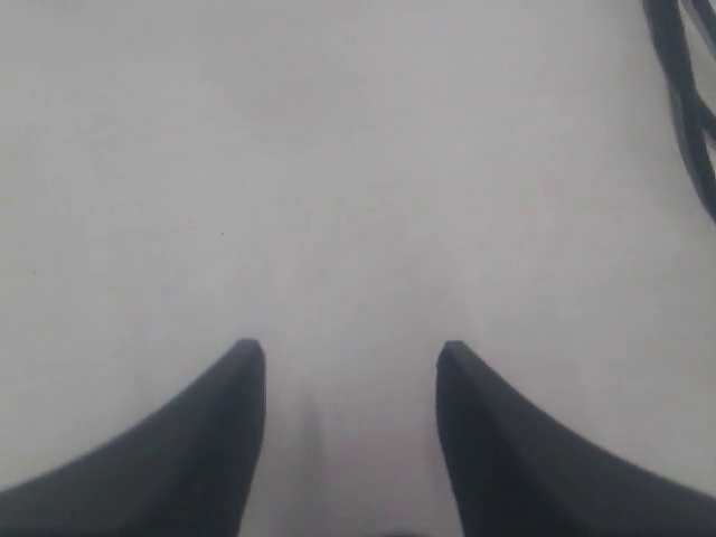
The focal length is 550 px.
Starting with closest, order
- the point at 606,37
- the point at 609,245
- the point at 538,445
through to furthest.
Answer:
1. the point at 538,445
2. the point at 609,245
3. the point at 606,37

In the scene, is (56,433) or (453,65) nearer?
(56,433)

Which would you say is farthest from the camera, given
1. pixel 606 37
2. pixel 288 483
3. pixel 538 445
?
pixel 606 37

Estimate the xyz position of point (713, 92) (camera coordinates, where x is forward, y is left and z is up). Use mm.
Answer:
(265, -170, 72)

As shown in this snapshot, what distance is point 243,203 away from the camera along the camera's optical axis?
0.778ft

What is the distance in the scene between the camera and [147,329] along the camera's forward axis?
0.718 feet

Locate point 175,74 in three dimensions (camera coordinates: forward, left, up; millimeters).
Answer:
(257, 84, 79)

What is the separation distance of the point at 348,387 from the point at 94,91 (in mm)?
175

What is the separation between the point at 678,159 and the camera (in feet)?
0.818

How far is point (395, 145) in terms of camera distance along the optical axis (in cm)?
24.8

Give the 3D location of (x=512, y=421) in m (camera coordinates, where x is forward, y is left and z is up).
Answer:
(0.083, -0.024, -0.027)

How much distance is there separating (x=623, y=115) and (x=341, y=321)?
6.34 inches

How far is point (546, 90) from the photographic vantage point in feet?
0.850

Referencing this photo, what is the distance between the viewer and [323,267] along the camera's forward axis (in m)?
0.229

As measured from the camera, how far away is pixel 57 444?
20.5 cm

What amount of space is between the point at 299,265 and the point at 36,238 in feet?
0.358

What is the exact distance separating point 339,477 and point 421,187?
0.400 feet

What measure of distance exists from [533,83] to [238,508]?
228mm

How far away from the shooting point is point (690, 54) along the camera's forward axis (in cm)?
27.4

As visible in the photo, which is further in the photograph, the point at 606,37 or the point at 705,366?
the point at 606,37

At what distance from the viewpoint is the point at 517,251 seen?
0.233m

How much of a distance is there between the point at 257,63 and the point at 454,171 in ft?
0.347

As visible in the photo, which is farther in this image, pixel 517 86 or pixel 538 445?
pixel 517 86
